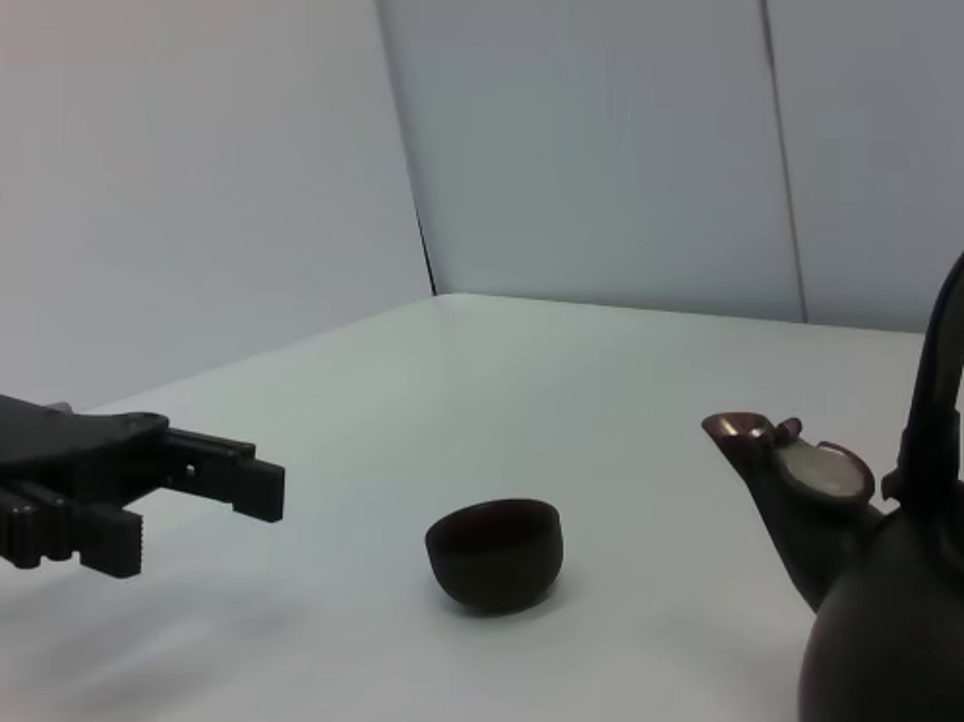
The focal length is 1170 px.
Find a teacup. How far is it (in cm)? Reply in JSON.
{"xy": [494, 550], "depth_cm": 42.3}
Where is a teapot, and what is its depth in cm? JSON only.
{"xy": [920, 699], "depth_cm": 20.6}
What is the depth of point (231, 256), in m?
0.93
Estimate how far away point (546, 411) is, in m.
0.66
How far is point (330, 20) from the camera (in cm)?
95.0
